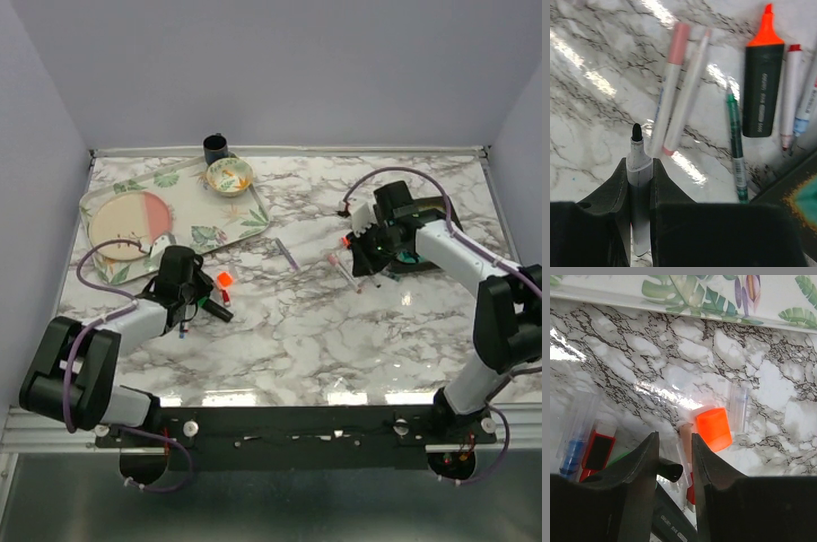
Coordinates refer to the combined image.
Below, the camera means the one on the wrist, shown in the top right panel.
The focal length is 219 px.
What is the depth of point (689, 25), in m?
0.17
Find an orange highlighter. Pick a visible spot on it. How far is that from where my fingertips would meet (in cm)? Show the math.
Where the fingertips would meet: at (643, 163), depth ≈ 14.9 cm
Orange highlighter: at (762, 89), depth ≈ 16.8 cm
Forward = object depth − fingertip depth = 16.8 − 14.9 = 1.9 cm
Right of the fingertips ≈ 9.1 cm
Down from the fingertips ≈ -5.5 cm
Distance = √(forward² + right² + down²) = √(1.9² + 9.1² + (-5.5)²) = 10.8 cm
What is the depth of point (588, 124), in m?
0.21
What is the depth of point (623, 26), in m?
0.18
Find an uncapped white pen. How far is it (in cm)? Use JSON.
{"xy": [638, 158], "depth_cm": 10.5}
